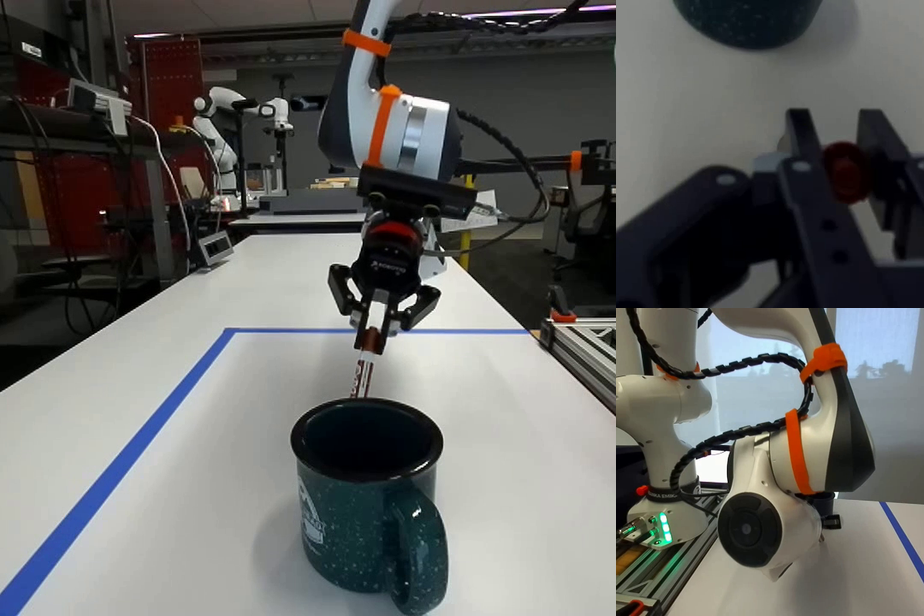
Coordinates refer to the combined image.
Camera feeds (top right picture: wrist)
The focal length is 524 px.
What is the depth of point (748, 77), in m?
0.29
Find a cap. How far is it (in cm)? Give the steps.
Position in the image: (847, 174)
Endpoints: (840, 141), (860, 200)
Span in pixels = √((860 - 840)² + (200 - 141)²) = 62 px
Real span ≈ 1.8 cm
Depth = focal length × real span / span in pixels = 524 × 1.8 / 62 = 15.2 cm
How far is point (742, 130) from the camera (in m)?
0.27
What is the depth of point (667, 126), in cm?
25.9
